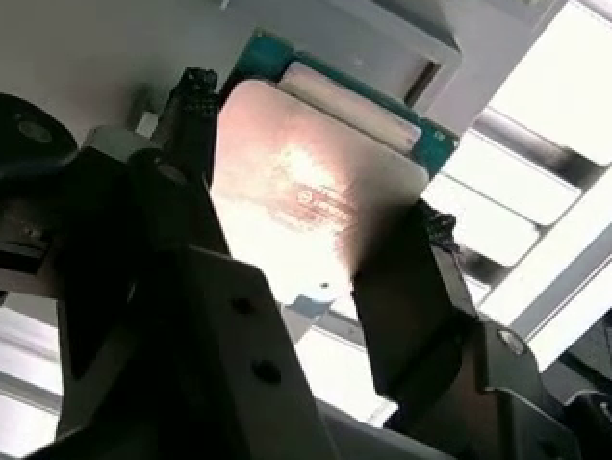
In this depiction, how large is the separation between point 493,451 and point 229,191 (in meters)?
0.072

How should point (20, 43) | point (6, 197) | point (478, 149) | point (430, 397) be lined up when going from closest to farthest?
1. point (6, 197)
2. point (430, 397)
3. point (20, 43)
4. point (478, 149)

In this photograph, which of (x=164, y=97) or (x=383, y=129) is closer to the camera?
(x=383, y=129)

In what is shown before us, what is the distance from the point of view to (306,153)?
0.467 feet

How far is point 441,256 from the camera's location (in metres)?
0.139

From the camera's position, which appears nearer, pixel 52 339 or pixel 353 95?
pixel 353 95

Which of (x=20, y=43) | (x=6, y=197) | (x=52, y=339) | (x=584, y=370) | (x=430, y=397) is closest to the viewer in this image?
(x=6, y=197)

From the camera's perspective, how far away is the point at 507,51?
0.187m

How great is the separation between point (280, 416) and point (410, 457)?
0.073ft

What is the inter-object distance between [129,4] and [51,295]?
9.3 centimetres

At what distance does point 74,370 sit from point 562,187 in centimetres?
15.7

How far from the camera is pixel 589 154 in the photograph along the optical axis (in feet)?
0.696

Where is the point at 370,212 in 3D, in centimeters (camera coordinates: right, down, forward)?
(1.2, -0.3, 14.9)

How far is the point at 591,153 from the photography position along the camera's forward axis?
0.212m

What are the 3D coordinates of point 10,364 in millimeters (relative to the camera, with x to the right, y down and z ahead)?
(-100, 46, 250)

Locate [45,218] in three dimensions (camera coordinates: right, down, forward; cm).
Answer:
(-3.7, -0.2, 10.6)

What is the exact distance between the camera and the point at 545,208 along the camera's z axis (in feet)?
0.729

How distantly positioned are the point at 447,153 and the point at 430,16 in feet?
0.163

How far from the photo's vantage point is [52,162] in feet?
0.339

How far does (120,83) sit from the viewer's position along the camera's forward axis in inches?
7.39

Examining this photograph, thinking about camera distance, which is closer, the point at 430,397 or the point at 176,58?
the point at 430,397

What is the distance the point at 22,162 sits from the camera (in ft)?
0.325

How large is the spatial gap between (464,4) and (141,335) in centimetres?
12.3
